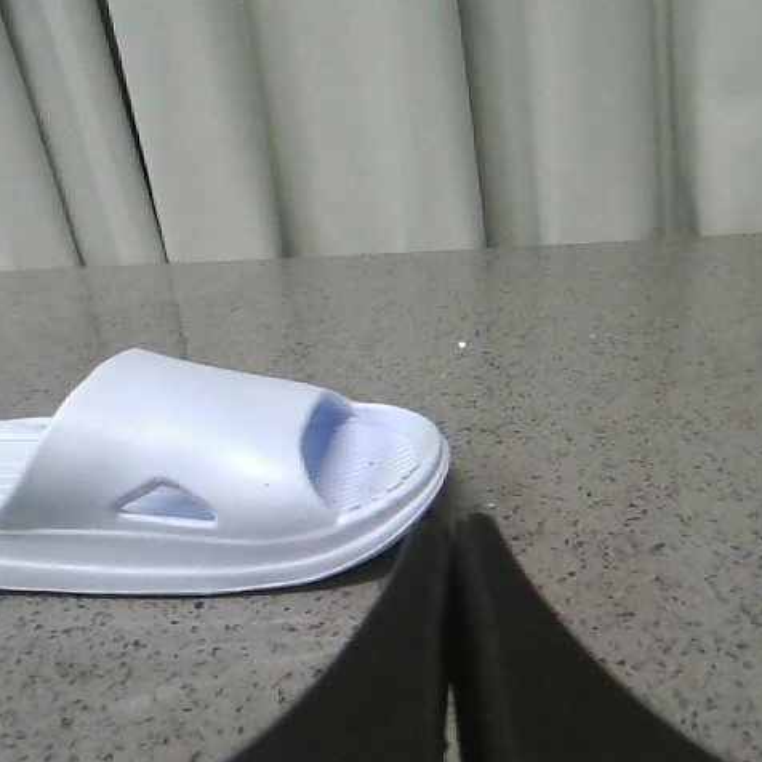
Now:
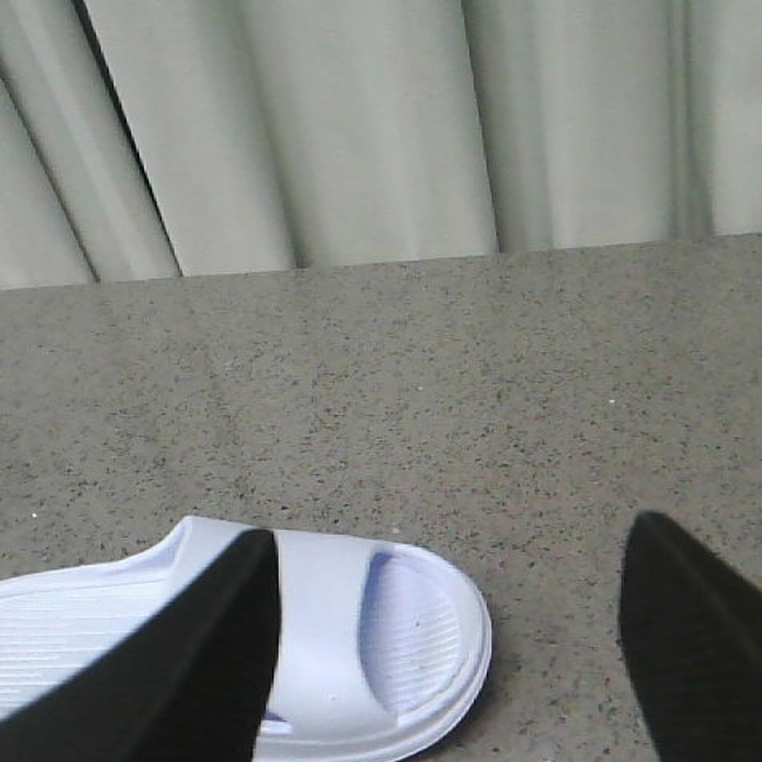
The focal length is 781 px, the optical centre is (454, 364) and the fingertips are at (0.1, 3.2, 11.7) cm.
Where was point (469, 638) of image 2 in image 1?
[424, 451]
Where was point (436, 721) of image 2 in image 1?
[380, 523]
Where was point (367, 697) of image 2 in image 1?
[305, 487]
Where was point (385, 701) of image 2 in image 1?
[325, 500]
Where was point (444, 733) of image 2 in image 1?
[388, 542]
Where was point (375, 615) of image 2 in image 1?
[327, 462]
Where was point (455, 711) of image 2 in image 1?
[403, 515]
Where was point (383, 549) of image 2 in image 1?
[339, 402]
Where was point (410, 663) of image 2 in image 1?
[360, 490]
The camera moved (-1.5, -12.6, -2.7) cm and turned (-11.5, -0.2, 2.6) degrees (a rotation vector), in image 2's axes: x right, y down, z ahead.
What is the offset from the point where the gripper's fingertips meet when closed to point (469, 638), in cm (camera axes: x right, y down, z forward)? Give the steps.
In image 1: (424, 451)
Lens distortion: small
Corrected for the turn = (424, 451) rotated by (11.5, 0.2, -2.6) degrees = (427, 295)
Disparity in y = 295 - 638 = -343 px
Pixels from centre = 295 - 364 = -69 px
Depth = (focal length * move down - pixels from centre * move ahead) / disparity = (781 * (-12.6) - (-69) * (-2.7)) / (-343) = (-9840.6 - 186.3) / (-343) = -10026.9 / (-343) = 29.2 cm
Right of the camera = (x - centre x) * depth / focal length = (469 - 454) * 29.2 / 781 = 0.6 cm
Down from the camera = (y - centre y) * depth / focal length = (638 - 364) * 29.2 / 781 = 10.2 cm
From the fingertips = (right, down, depth) - fingertips = (0.6, 10.2, 29.2) - (0.1, 3.2, 11.7) = (0.5, 7.0, 17.5) cm
Between the fingers? no
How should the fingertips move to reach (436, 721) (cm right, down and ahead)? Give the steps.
In image 1: (380, 523)
Lens distortion: small
Corrected for the turn = (380, 523) rotated by (11.5, 0.2, -2.6) degrees = (388, 367)
Disparity in y = 367 - 721 = -354 px
Pixels from centre = 367 - 364 = 3 px
Depth = (focal length * move down - pixels from centre * move ahead) / disparity = (781 * (-12.6) - 3 * (-2.7)) / (-354) = (-9840.6 - (-8.1)) / (-354) = -9832.5 / (-354) = 27.8 cm
Right of the camera = (x - centre x) * depth / focal length = (436 - 454) * 27.8 / 781 = -0.6 cm
Down from the camera = (y - centre y) * depth / focal length = (721 - 364) * 27.8 / 781 = 12.7 cm
From the fingertips = (right, down, depth) - fingertips = (-0.6, 12.7, 27.8) - (0.1, 3.2, 11.7) = (-0.7, 9.5, 16.1) cm
Between the fingers? no
